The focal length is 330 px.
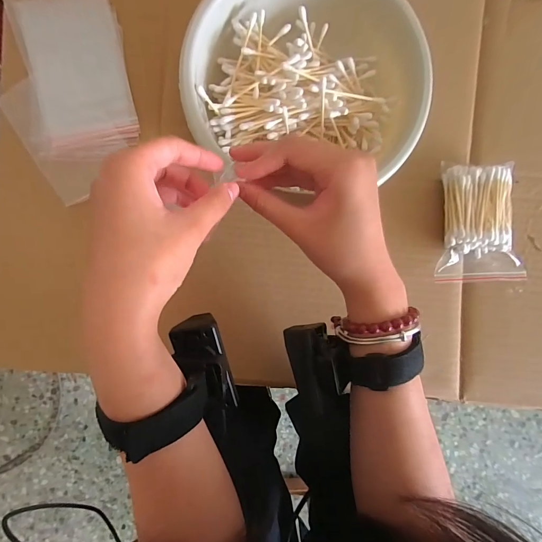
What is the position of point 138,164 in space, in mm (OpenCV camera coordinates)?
(-68, -52, 176)

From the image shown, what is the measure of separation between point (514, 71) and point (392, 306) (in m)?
0.306

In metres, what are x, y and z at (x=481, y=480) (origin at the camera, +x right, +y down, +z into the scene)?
(0.490, 0.498, 0.746)

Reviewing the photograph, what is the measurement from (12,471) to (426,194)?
941mm

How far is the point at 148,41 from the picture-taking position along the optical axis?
1.139 ft

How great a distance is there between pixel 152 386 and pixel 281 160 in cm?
15.5

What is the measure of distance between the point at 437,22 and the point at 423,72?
14.1cm

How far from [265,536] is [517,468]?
0.806 meters

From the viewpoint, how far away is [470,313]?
1.104 feet

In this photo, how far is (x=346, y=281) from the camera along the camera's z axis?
234mm

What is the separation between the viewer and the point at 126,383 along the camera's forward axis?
0.151 meters

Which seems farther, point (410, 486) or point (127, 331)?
point (410, 486)

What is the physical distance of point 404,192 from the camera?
36.7 centimetres

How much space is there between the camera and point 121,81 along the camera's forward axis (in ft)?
1.099

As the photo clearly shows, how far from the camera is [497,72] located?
382 mm

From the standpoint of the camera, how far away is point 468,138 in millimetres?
371

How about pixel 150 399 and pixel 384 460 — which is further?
pixel 384 460

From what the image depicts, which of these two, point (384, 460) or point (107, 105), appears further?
point (107, 105)

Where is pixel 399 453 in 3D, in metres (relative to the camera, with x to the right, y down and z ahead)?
(0.093, 0.135, 0.232)

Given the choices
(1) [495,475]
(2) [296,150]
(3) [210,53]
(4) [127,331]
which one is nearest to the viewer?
(4) [127,331]

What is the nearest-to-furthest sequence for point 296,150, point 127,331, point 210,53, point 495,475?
1. point 127,331
2. point 296,150
3. point 210,53
4. point 495,475

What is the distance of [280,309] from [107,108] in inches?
9.73

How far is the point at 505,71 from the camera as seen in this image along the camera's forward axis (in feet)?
1.248
